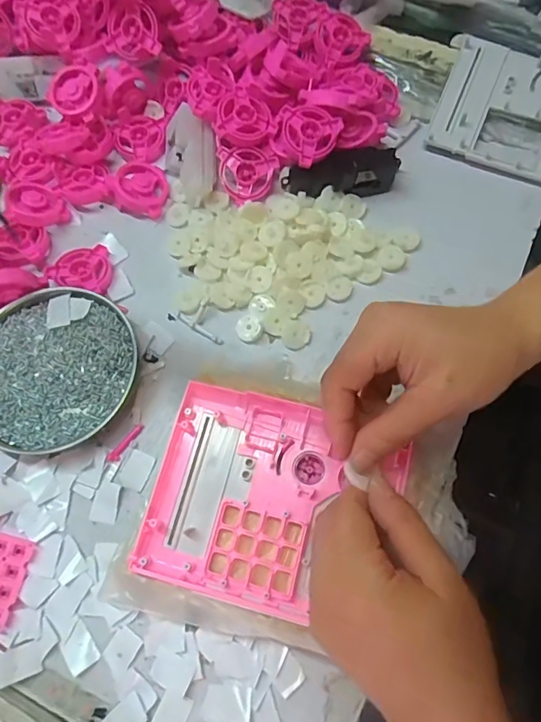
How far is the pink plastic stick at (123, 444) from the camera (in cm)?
38.1
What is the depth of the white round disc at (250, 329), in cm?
40.6
